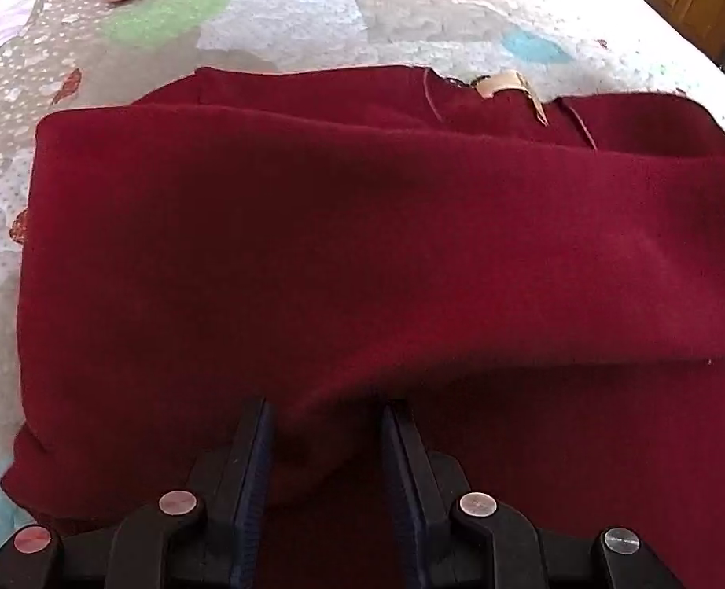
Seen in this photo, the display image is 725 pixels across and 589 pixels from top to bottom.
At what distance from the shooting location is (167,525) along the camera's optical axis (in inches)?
2.68

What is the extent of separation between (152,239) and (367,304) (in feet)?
0.221

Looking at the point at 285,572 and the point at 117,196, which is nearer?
the point at 285,572

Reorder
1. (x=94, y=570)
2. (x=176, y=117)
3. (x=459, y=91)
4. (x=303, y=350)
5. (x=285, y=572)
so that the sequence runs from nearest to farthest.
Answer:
(x=94, y=570)
(x=285, y=572)
(x=303, y=350)
(x=176, y=117)
(x=459, y=91)

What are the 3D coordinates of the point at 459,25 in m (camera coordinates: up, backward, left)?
(0.185, -0.294, -0.070)

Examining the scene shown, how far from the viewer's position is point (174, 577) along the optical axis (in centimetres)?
6.2

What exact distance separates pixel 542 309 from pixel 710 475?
9.5 cm

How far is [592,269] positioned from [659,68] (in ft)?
1.062

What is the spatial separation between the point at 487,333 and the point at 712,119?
219 mm

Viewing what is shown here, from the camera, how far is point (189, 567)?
0.065 meters

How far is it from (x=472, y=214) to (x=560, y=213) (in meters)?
0.034

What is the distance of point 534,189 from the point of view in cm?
16.1

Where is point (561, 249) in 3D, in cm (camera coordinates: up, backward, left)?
(1.5, -15.0, -6.6)

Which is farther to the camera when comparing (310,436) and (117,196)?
(117,196)

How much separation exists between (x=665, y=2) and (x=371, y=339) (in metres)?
3.040

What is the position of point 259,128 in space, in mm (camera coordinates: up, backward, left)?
(56, -154, 34)

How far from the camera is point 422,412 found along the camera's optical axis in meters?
0.131

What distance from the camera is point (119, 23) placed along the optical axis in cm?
25.1

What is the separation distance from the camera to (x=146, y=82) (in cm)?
21.9

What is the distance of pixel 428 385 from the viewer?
0.413ft

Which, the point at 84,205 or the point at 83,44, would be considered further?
the point at 83,44

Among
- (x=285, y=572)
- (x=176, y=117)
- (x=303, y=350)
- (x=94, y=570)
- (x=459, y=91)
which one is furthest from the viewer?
(x=459, y=91)

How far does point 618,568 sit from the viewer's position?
0.203 ft
